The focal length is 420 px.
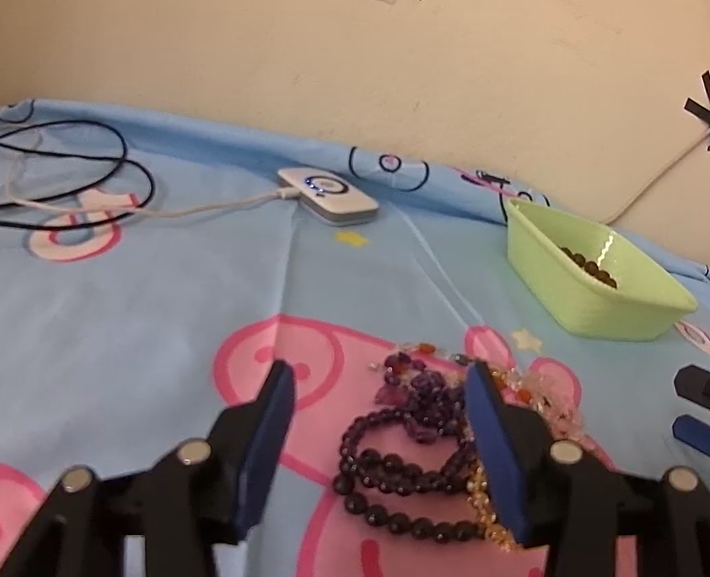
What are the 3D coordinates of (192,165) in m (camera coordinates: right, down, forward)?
(-0.157, -0.117, 0.366)

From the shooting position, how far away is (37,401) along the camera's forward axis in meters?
0.139

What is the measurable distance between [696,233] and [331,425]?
650 mm

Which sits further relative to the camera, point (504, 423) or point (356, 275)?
point (356, 275)

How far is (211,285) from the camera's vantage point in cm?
23.8

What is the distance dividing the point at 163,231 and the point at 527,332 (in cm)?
27.0

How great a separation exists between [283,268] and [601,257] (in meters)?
0.356

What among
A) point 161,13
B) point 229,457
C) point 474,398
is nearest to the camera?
point 229,457

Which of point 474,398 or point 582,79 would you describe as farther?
point 582,79

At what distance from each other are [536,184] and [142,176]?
426 millimetres

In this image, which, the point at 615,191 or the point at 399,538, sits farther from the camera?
the point at 615,191

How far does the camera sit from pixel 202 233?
28.0 centimetres

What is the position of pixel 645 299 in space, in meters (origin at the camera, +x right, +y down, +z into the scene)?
(0.222, 0.010, 0.263)

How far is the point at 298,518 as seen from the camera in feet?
0.460

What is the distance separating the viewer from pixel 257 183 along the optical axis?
36.3 cm

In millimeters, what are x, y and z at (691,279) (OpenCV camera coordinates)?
(508, -11, 480)

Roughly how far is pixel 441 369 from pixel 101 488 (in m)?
0.193

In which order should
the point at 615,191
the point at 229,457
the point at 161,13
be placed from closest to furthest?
the point at 229,457 → the point at 161,13 → the point at 615,191

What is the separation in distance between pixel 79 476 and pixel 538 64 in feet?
1.590

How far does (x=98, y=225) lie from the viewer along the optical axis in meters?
0.249

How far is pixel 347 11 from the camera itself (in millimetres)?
340

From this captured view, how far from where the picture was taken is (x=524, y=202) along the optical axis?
388mm

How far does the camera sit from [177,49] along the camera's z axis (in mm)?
346
